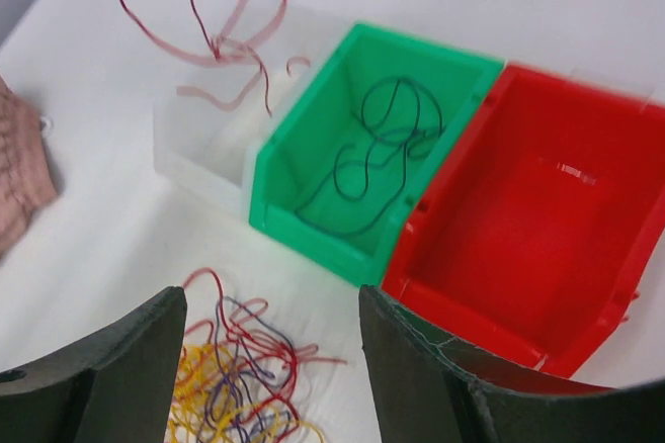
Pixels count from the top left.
* **true length of the green plastic bin seen at (355,151) (inches):** 7.1
* **depth at the green plastic bin seen at (355,151) (inches):** 15.3
